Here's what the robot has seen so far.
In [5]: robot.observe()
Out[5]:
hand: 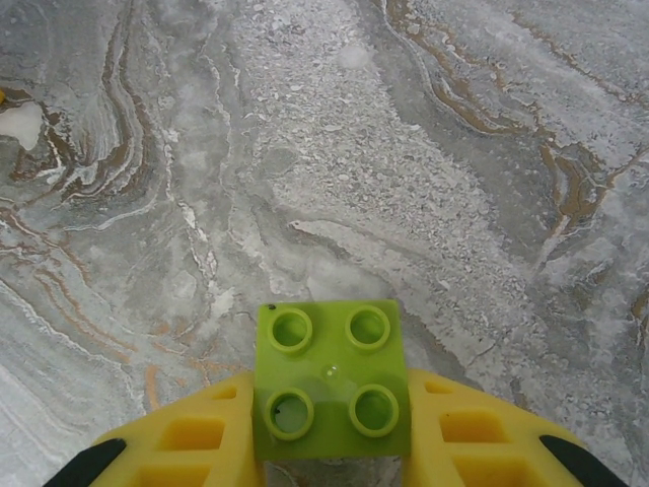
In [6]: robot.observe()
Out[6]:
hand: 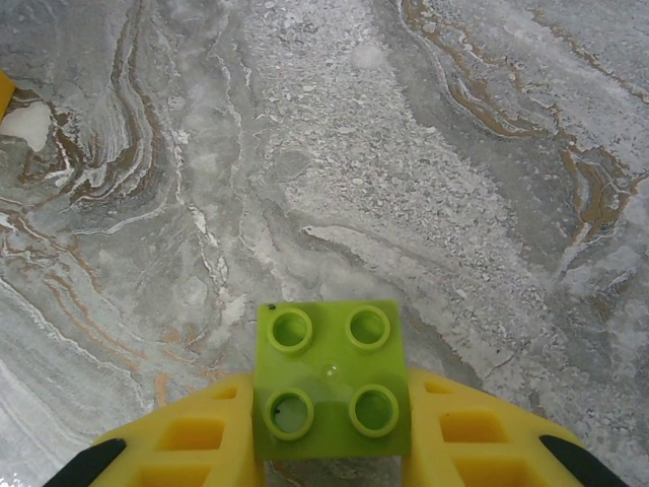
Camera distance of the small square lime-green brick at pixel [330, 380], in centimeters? 8.0 centimeters.
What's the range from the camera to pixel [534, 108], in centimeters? 14.1 centimeters.
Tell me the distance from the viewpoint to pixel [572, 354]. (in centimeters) 11.2 centimeters.
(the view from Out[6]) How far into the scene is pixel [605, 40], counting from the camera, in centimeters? 15.1 centimeters.
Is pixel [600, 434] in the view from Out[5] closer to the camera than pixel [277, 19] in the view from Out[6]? Yes.
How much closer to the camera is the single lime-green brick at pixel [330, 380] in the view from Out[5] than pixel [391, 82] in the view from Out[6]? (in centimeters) 6.6 centimeters.
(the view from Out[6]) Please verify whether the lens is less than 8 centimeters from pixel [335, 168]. No.
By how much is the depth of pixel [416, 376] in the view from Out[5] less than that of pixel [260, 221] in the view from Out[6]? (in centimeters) 4.1 centimeters.
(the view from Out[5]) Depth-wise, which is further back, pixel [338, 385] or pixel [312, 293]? Pixel [312, 293].
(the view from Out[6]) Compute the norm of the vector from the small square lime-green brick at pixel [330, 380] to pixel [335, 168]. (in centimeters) 7.5 centimeters.
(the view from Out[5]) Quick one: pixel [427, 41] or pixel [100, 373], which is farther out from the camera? Pixel [427, 41].
